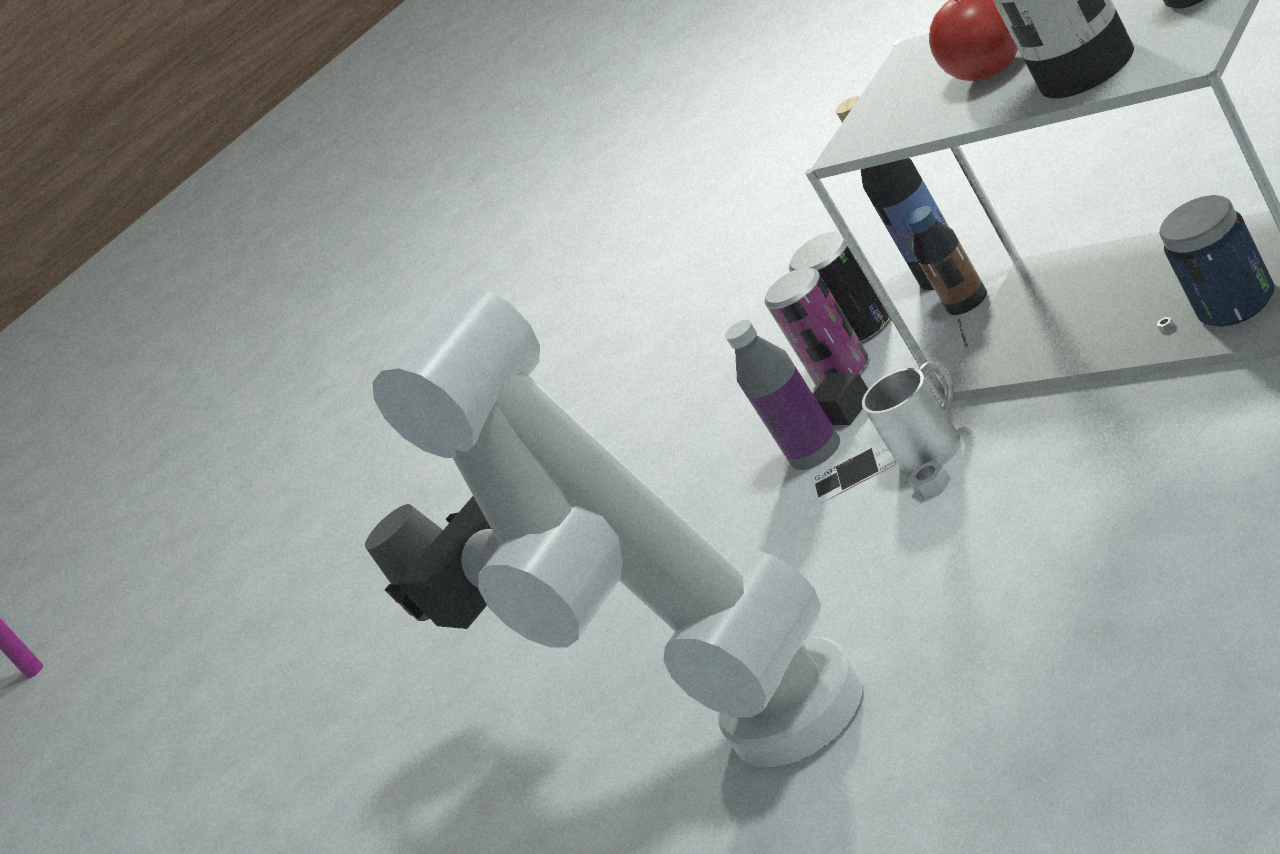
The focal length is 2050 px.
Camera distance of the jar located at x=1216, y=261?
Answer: 6.0 feet
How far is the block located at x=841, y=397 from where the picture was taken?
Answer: 6.9 feet
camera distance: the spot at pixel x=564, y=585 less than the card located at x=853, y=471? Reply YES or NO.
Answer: YES
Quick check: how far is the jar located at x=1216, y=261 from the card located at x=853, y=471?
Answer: 1.4 feet
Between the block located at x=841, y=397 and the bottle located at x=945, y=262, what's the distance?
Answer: 0.6 feet
